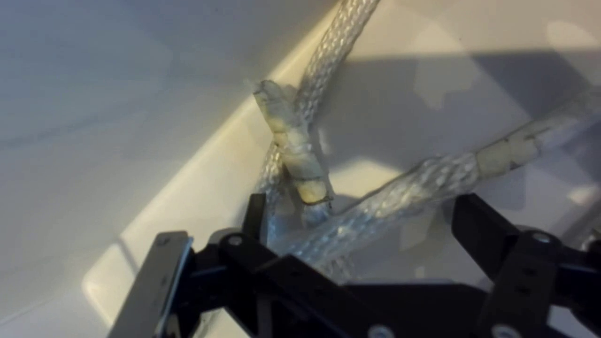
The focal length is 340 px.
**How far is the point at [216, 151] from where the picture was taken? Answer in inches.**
7.9 in

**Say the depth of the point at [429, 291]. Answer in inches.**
3.6 in

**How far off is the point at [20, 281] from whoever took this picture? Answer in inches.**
7.8 in

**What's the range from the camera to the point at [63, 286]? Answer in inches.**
8.9 in

